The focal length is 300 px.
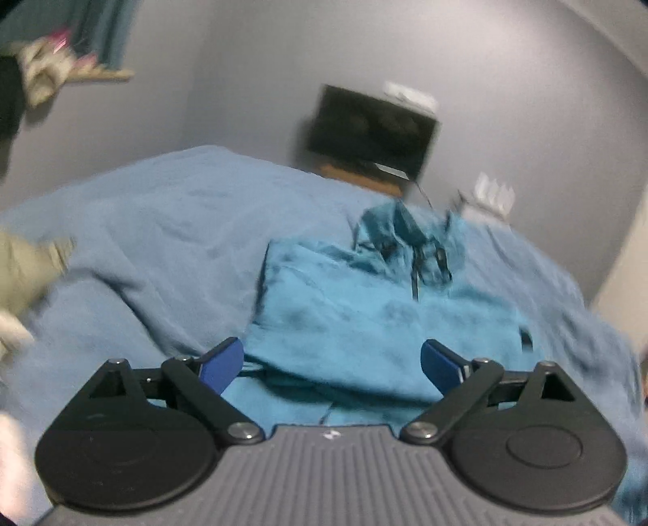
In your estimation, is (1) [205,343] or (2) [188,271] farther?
(2) [188,271]

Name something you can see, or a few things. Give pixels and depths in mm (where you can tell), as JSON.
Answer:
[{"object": "pale garment", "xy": [24, 267]}, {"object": "dark monitor", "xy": [373, 130], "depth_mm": 1766}, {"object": "teal hooded garment", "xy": [365, 316]}, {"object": "blue blanket", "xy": [162, 227], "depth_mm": 464}]

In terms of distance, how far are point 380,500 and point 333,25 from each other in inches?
93.54

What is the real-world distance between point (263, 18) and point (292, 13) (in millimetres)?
233

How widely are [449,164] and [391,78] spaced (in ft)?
2.381

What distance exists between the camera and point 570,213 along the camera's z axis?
1767 millimetres

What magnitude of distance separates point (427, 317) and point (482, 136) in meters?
1.811

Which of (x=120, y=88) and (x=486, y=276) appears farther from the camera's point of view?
(x=120, y=88)

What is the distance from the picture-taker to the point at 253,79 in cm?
188.8

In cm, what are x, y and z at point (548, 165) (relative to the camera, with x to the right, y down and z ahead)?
(163.7, -76.4, 168.5)

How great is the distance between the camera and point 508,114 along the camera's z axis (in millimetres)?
1626

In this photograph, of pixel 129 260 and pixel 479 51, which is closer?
pixel 129 260

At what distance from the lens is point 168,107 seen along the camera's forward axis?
6.009ft

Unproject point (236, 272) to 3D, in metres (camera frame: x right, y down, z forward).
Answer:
(-0.148, 0.007, 0.474)

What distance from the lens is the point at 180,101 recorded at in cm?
191.8

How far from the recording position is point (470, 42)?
1475 millimetres

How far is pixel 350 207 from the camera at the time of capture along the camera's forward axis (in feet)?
3.018

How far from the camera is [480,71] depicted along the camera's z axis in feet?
5.101
